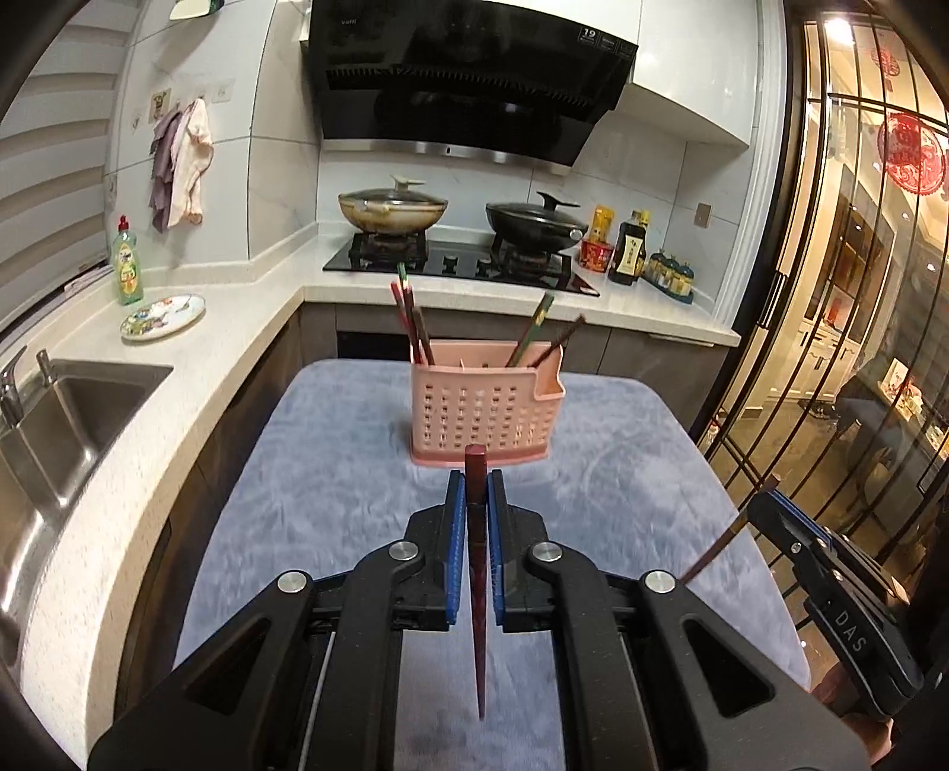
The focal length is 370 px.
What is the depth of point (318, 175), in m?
1.094
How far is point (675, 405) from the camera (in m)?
1.144
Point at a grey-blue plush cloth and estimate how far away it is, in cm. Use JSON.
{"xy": [331, 486], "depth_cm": 40.3}
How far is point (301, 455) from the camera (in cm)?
43.5
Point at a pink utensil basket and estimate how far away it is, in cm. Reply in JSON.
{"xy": [469, 400], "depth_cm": 40.9}
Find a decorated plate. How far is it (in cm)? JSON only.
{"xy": [179, 306], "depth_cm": 56.7}
